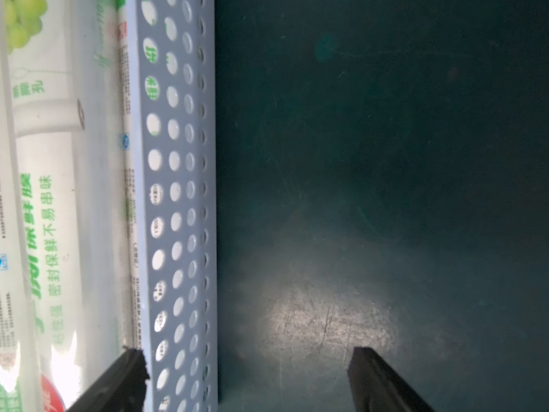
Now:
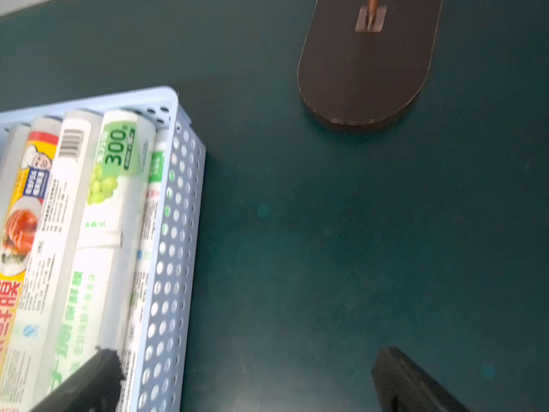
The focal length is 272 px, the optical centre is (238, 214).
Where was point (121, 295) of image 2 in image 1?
[106, 205]
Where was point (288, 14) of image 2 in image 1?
out of view
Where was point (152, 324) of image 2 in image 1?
[158, 250]
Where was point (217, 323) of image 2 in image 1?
[255, 233]
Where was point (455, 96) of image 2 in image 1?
out of view
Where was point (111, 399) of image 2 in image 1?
on the gripper
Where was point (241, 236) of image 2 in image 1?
[287, 98]
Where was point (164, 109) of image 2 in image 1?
out of view
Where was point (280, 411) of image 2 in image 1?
[349, 342]
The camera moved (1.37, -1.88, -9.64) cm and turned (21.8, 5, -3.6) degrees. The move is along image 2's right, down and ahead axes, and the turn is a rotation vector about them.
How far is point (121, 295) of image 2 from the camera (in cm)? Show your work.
Match in image 1: (106, 205)
Lens distortion: small
Corrected for the turn = (106, 205) rotated by (-21.8, -5, 3.6) degrees = (64, 304)
Parallax in x = 64 - 121 = -57 px
Pixels from centre = 64 - 238 = -174 px
Depth = (focal length * move right - pixels from centre * move ahead) / parallax = (272 * 1.37 - (-174) * (-9.64)) / (-57) = (372.64 - 1677.36) / (-57) = -1304.72 / (-57) = 22.9 cm
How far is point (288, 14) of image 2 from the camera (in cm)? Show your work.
Match in image 1: out of view, so can't triangulate
Depth by eye ~ 33.2 cm
